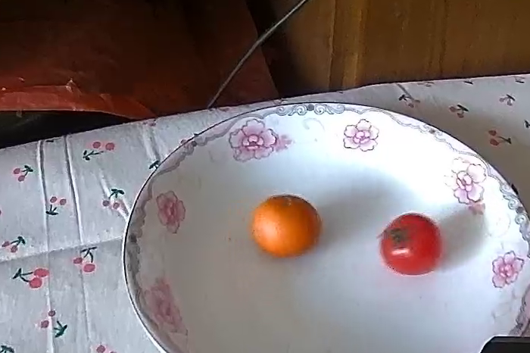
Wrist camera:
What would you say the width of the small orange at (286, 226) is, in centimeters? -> 3.2
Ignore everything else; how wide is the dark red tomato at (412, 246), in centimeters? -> 2.8
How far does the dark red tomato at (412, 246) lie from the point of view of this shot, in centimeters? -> 24.8
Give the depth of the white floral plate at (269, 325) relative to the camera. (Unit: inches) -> 9.5
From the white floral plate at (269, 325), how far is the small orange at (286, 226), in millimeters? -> 45
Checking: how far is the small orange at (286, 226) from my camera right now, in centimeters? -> 25.2
